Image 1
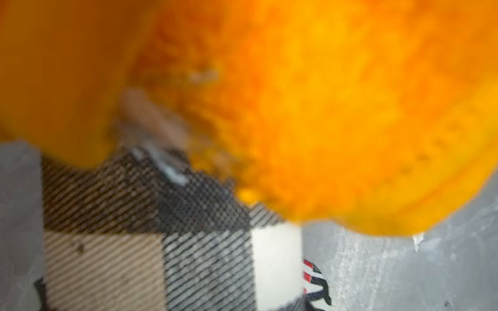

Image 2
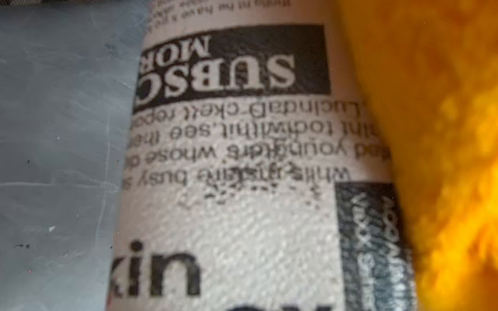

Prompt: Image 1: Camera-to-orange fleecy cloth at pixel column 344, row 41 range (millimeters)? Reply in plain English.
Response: About 54 mm.

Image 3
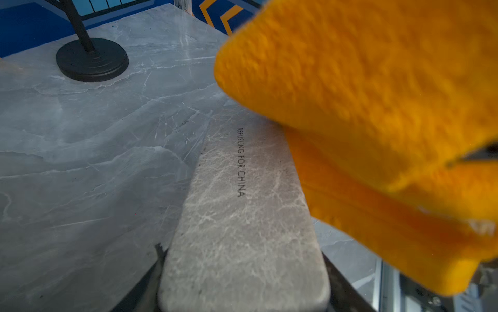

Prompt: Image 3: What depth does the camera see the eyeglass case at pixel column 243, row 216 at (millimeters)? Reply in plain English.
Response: Estimated at 83 mm.

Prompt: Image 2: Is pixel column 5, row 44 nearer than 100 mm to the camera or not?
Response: nope

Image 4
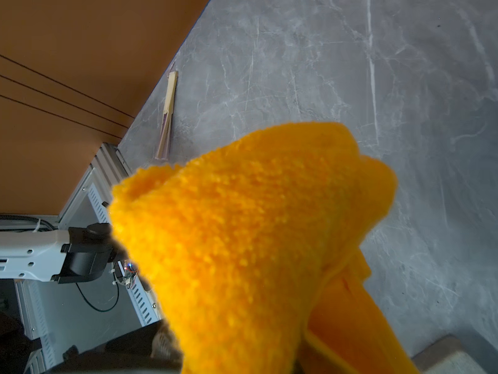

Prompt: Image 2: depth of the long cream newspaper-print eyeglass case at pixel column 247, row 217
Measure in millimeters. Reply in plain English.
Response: That's 66 mm.

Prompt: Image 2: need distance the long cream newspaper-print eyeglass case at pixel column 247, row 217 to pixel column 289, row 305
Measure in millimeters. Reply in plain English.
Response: The distance is about 15 mm.

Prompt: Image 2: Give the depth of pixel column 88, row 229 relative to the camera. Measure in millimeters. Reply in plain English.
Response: Looks like 211 mm.

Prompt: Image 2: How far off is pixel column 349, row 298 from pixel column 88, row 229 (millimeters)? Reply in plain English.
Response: That's roughly 183 mm.

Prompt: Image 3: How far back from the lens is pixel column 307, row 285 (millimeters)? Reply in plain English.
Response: I'd say 64 mm.

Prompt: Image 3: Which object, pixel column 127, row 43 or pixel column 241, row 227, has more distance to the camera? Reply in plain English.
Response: Looks like pixel column 127, row 43.

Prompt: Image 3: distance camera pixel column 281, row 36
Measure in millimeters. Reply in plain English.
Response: Its depth is about 67 mm.

